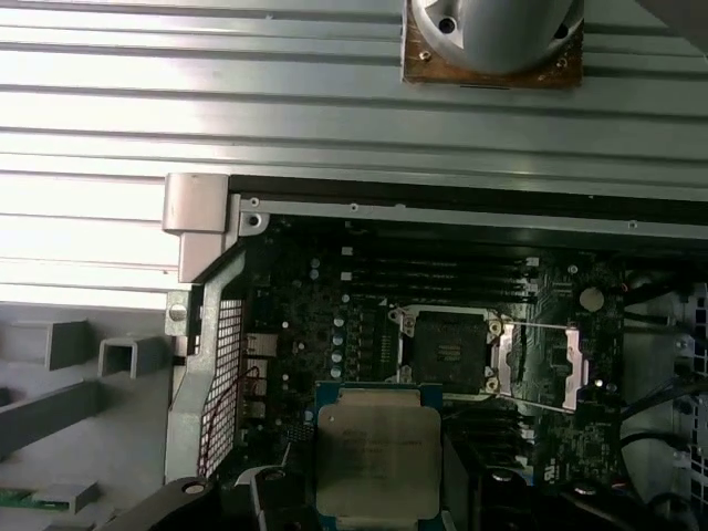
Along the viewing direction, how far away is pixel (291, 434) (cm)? ~35.5 cm
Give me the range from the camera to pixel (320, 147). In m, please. ~0.394 m
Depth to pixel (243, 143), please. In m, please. ~0.396 m
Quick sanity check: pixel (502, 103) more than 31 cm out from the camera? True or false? true
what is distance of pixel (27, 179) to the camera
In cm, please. ~39.9 cm
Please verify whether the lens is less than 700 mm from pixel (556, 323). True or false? true
